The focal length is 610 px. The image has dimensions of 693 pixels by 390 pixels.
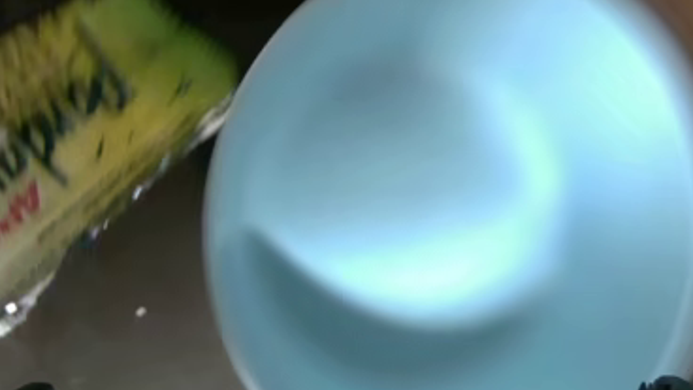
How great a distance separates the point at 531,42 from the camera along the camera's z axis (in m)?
0.154

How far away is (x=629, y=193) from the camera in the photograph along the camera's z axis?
15.6cm

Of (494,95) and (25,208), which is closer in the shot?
(25,208)

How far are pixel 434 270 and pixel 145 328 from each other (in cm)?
7.9

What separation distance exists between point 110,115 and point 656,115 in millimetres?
128

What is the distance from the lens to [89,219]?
0.134 m

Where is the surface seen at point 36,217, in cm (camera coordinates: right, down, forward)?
(-6.5, 0.5, 12.8)

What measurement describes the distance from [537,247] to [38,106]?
5.17 inches

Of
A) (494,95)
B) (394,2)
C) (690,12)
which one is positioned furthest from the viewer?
(690,12)

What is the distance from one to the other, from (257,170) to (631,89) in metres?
0.094

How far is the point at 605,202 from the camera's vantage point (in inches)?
6.36

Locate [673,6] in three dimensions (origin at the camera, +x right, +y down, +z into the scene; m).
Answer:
(0.111, -0.064, 0.206)

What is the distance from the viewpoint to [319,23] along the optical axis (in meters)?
0.136

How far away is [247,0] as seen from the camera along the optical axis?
165mm

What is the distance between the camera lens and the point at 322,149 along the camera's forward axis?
0.538 feet

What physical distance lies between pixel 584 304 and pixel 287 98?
0.094m

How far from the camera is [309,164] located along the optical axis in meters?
0.163

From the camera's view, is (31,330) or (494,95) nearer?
(31,330)

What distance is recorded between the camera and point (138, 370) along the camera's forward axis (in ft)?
0.512

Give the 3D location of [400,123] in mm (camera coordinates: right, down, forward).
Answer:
(15, -20, 169)

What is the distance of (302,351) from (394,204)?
4.8 centimetres

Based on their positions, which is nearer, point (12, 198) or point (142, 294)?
point (12, 198)

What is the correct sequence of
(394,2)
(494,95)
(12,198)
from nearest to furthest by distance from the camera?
(12,198) → (394,2) → (494,95)
